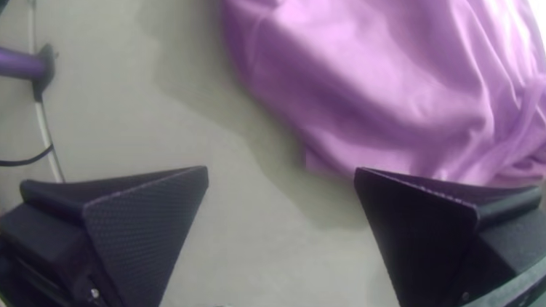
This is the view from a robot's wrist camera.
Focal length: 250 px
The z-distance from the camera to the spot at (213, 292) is 19 cm.
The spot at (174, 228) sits 9 cm from the camera.
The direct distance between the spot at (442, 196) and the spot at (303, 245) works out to 13 cm.
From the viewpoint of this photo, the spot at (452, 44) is 14 cm away.
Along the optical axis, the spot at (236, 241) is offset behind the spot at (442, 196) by 12 cm.
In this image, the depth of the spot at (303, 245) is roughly 17 cm.
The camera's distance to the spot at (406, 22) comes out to 14 cm.
